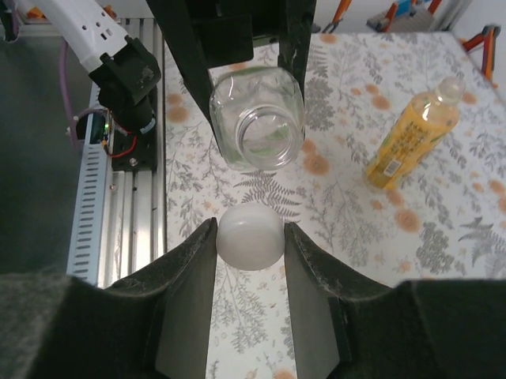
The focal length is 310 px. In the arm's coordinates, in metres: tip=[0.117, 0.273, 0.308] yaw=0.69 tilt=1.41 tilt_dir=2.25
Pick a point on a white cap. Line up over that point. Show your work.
White cap: pixel (251, 235)
Going straight down, the gripper lands at: (250, 228)
Offset right in the picture ≈ -0.001 m
Offset up in the picture ≈ -0.007 m
Picture right, in the arm's axes = (cos(yaw), sin(yaw)) = (cos(0.69), sin(0.69)) = (0.771, 0.637)
Picture up, in the arm's axes = (-sin(yaw), cos(yaw)) = (-0.637, 0.771)
Move = offset right · picture right + offset up · picture up = -0.001 · (0.771, 0.637) + (-0.007) · (-0.637, 0.771) = (0.004, -0.006) m
Goal = tip + move = (0.117, 0.273) + (0.004, -0.006) = (0.121, 0.267) m
Distance to move = √(0.004² + (-0.006)²) = 0.007 m
Lined up before the move (within 0.02 m)? 0.007 < 0.02, so yes
